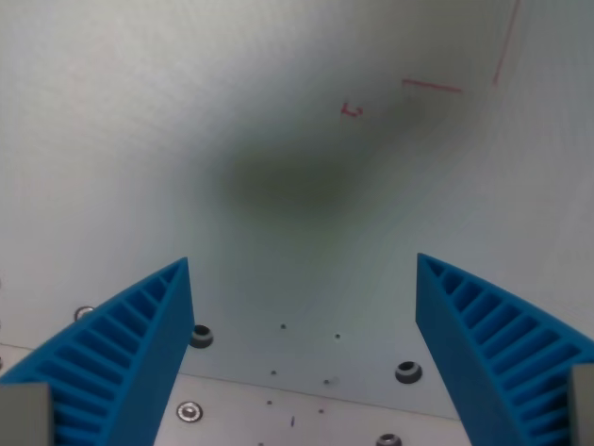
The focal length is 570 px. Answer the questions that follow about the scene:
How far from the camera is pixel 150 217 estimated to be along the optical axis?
34.7 cm

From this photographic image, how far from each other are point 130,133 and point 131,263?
84 mm

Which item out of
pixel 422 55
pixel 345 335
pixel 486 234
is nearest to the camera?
pixel 422 55

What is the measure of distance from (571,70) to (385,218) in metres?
0.129

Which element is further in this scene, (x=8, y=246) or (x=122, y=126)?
(x=8, y=246)

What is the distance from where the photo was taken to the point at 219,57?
0.310m

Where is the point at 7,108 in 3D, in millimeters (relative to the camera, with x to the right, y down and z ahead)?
(-161, -64, 321)

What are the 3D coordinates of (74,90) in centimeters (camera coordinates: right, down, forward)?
(-12.3, -7.3, 31.7)

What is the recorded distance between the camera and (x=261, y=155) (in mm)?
331

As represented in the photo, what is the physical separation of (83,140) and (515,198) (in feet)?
0.834

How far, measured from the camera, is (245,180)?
1.108 ft

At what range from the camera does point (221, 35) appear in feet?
1.002

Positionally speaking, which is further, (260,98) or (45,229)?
(45,229)

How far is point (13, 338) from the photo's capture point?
1.255 feet

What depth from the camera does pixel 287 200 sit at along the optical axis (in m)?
0.342

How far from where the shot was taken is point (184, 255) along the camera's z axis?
1.171ft

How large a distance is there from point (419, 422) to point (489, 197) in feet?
0.558

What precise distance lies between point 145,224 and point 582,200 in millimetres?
263

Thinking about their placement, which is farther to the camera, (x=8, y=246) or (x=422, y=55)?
(x=8, y=246)

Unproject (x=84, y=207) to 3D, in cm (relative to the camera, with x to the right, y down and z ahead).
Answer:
(-12.8, -0.9, 34.5)

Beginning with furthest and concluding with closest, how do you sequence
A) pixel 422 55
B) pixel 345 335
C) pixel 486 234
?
pixel 345 335
pixel 486 234
pixel 422 55

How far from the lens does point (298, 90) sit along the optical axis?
1.040ft

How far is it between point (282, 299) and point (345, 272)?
0.147 ft
